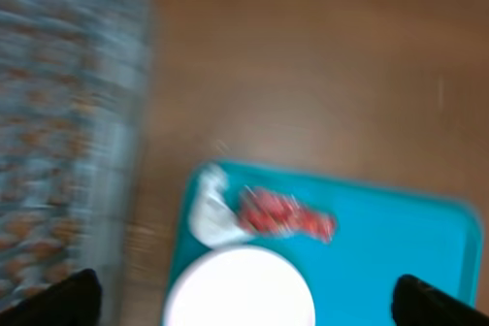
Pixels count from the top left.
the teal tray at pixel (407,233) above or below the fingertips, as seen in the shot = above
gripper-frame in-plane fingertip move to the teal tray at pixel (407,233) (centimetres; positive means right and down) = [22.7, 19.8]
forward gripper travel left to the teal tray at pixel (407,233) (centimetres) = 29.4
